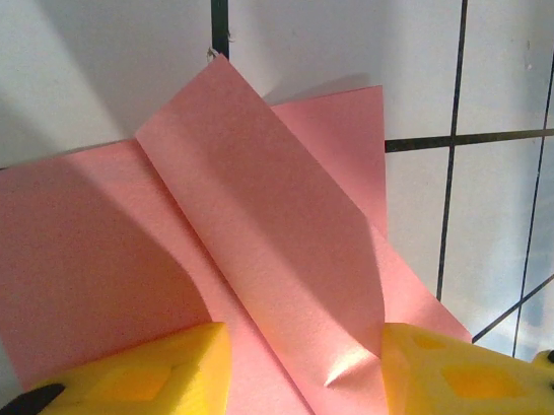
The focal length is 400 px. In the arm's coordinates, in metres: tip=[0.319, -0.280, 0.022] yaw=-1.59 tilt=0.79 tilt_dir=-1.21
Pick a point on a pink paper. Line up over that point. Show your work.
Pink paper: at (312, 269)
Going straight down, the gripper lands at: (303, 341)
Offset right in the image ≈ 0.001 m
Offset up in the image ≈ 0.018 m
Image right, in the arm's axes = (cos(yaw), sin(yaw)) = (cos(-1.59), sin(-1.59)) = (-0.019, -1.000)
Image up, in the arm's axes = (-sin(yaw), cos(yaw)) = (1.000, -0.019)
Move = offset right * image right + offset up * image up = 0.001 * (-0.019, -1.000) + 0.018 * (1.000, -0.019) = (0.018, -0.001) m
Goal = tip + move = (0.319, -0.280) + (0.018, -0.001) = (0.337, -0.281) m
Length of the move = sqrt(0.018^2 + (-0.001)^2) = 0.018 m
Already lined up (within 0.02 m)? 0.018 < 0.02, so yes
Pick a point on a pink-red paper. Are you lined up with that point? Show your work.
Pink-red paper: at (90, 251)
Going straight down, the gripper lands at: (303, 341)
Offset right in the image ≈ -0.040 m
Offset up in the image ≈ 0.027 m
Image right, in the arm's axes = (cos(yaw), sin(yaw)) = (cos(-1.59), sin(-1.59)) = (-0.019, -1.000)
Image up, in the arm's axes = (-sin(yaw), cos(yaw)) = (1.000, -0.019)
Move = offset right * image right + offset up * image up = -0.040 * (-0.019, -1.000) + 0.027 * (1.000, -0.019) = (0.028, 0.039) m
Goal = tip + move = (0.319, -0.280) + (0.028, 0.039) = (0.347, -0.241) m
Length of the move = sqrt(0.028^2 + 0.039^2) = 0.048 m
Lined up (within 0.02 m)? 0.048 >= 0.02, so no
